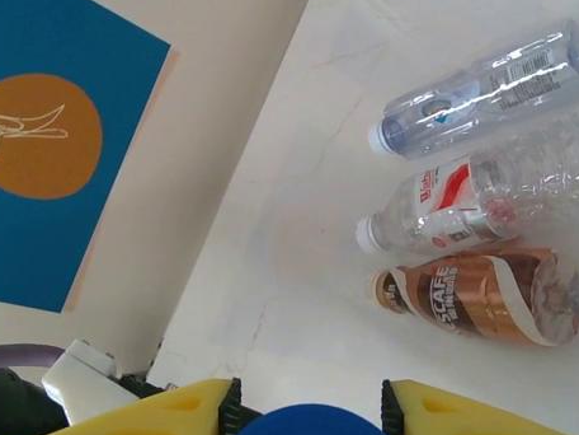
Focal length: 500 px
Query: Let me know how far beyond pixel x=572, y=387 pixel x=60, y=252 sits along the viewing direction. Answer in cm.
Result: About 40.0 centimetres.
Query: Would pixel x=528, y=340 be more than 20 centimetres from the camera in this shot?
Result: Yep.
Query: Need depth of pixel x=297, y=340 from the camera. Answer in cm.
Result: About 50.0 centimetres.
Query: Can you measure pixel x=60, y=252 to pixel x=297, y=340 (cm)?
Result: About 38.5 centimetres.
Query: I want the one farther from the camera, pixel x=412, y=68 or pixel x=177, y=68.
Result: Pixel x=177, y=68.
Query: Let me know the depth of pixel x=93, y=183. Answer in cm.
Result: About 69.7 centimetres.
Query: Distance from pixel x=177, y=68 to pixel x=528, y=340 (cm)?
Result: About 60.6 centimetres.
